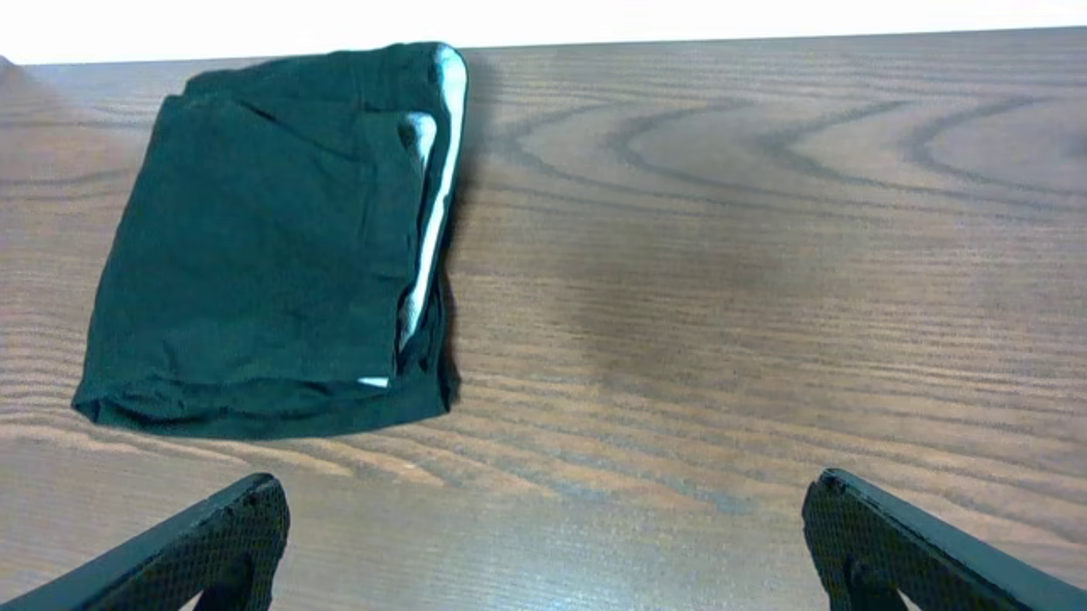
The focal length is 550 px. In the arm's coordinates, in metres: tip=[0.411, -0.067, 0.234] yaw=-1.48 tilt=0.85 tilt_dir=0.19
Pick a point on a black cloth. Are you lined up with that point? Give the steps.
Black cloth: at (262, 263)
Going straight down, the gripper lands at: (592, 523)
Error right in the picture ≈ -0.211 m
Error up in the picture ≈ 0.157 m
Picture right, in the arm's axes = (cos(yaw), sin(yaw)) = (cos(-1.48), sin(-1.48)) = (0.091, -0.996)
Picture up, in the arm's axes = (-sin(yaw), cos(yaw)) = (0.996, 0.091)
Move = error right × picture right + error up × picture up = -0.211 × (0.091, -0.996) + 0.157 × (0.996, 0.091) = (0.137, 0.224) m
Goal = tip + move = (0.411, -0.067) + (0.137, 0.224) = (0.548, 0.157) m
Distance to move = √(0.137² + 0.224²) = 0.263 m
Lined up (within 0.02 m)? 0.263 ≥ 0.02, so no
